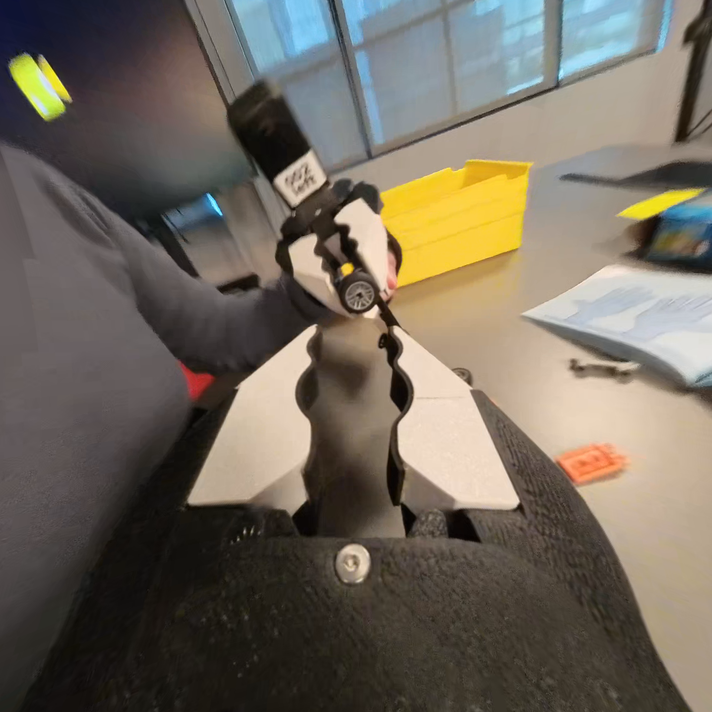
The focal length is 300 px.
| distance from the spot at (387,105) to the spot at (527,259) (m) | 2.8 |
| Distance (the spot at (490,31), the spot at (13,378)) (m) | 3.4 |
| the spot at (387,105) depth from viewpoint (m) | 2.4 |
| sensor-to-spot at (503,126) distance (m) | 2.5 |
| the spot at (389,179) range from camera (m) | 2.7 |
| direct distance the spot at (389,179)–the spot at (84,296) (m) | 2.9 |
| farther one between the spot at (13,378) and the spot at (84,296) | spot at (84,296) |
